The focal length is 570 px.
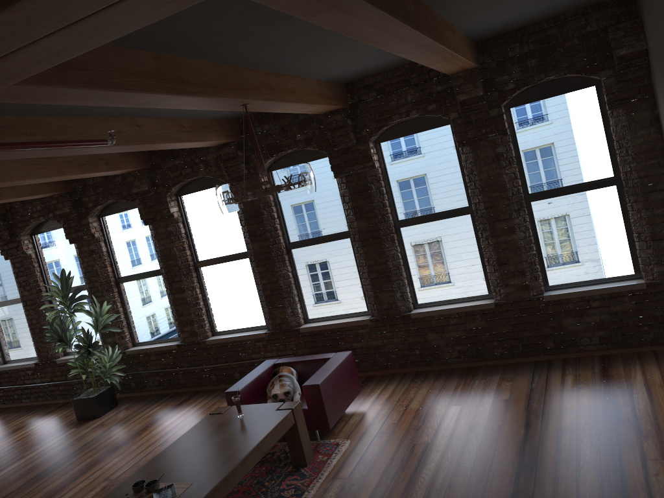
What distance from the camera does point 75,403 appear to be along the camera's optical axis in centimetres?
789

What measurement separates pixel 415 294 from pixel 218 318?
2837 mm

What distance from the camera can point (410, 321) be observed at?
6.62m

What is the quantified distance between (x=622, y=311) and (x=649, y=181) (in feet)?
4.31

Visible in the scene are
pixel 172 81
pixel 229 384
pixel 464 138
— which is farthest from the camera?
pixel 229 384

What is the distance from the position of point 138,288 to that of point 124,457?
2.71 metres

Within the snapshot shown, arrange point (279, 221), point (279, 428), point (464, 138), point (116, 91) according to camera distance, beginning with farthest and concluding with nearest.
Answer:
point (279, 221), point (464, 138), point (279, 428), point (116, 91)

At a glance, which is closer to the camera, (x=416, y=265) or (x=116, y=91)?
(x=116, y=91)

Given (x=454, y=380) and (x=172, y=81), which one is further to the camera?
(x=454, y=380)

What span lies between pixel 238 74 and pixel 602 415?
397 centimetres

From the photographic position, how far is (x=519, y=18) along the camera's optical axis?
5197mm

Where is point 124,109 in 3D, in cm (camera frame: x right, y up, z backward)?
(-179, 97, -497)

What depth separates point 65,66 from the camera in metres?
2.88

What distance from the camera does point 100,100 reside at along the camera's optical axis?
330cm

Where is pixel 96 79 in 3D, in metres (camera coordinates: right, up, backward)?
(-1.25, 0.76, -3.05)

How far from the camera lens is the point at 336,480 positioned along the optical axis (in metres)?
4.66

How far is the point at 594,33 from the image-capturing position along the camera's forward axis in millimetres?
5393

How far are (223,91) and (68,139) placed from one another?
4.82 feet

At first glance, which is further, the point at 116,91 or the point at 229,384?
the point at 229,384

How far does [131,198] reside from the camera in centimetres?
787

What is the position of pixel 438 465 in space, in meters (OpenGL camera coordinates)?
(0.83, -1.91, -4.52)

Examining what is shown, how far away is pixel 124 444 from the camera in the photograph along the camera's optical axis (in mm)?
6618

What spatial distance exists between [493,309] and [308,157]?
9.10 ft
